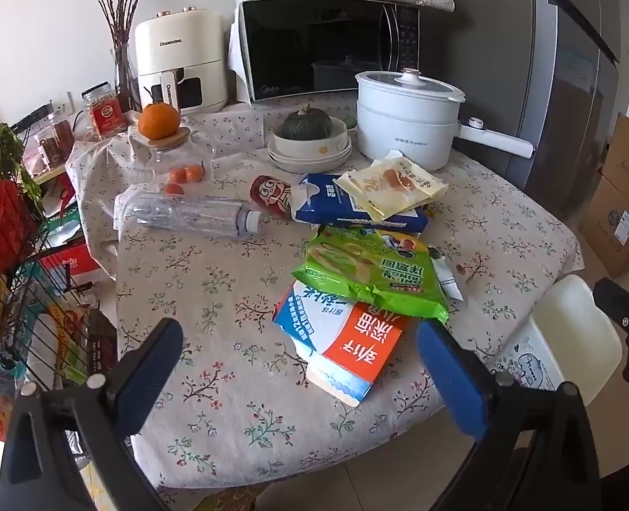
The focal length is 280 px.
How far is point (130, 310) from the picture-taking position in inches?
12.23

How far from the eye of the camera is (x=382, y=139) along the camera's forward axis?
0.502 meters

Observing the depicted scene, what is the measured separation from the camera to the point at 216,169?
1.848ft

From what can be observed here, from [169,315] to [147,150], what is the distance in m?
0.468

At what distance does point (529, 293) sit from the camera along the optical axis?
0.310 m

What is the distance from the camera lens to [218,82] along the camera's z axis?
57.4cm

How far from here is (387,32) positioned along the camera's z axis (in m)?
0.505

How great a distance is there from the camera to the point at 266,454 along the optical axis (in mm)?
204

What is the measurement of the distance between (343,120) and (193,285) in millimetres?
465

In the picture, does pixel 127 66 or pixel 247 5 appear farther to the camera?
pixel 127 66

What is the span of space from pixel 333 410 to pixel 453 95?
1.727 feet

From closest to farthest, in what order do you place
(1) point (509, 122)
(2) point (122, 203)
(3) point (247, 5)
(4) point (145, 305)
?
(4) point (145, 305)
(3) point (247, 5)
(2) point (122, 203)
(1) point (509, 122)

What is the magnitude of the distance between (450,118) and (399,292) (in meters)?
0.420

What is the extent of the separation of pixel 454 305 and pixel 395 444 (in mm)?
344

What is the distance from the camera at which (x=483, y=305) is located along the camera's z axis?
0.308m

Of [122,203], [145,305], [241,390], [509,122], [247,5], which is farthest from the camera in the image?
[509,122]

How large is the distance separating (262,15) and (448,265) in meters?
0.574

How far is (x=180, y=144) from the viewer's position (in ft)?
1.392

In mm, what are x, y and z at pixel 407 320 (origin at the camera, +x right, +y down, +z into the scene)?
(89, 62, 252)

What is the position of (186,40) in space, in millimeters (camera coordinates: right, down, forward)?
(-287, -490, 447)

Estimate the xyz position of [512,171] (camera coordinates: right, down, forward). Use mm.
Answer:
(544, -218, 595)

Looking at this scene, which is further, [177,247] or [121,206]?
[121,206]

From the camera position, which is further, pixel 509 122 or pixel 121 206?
pixel 509 122
